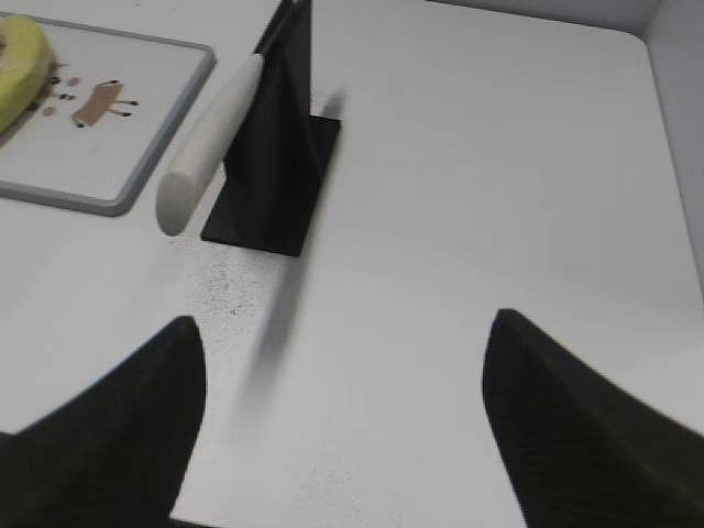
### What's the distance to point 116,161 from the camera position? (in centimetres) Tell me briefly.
Measured from the camera, point 116,161 is 45.2 centimetres away.

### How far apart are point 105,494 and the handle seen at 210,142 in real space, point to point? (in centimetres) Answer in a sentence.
From point 105,494 to the handle seen at 210,142 it is 22.0 centimetres.

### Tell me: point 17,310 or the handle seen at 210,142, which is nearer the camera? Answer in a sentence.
Weighing point 17,310 against the handle seen at 210,142 for camera distance, the nearer is the handle seen at 210,142.

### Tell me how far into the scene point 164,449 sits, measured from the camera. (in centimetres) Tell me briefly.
Along the camera's viewing axis, point 164,449 is 9.5 centimetres out.

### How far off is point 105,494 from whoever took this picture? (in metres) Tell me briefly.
From the lens, point 105,494 is about 0.073 metres away.

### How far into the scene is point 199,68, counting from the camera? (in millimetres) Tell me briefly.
Point 199,68 appears at a camera distance of 529 millimetres.

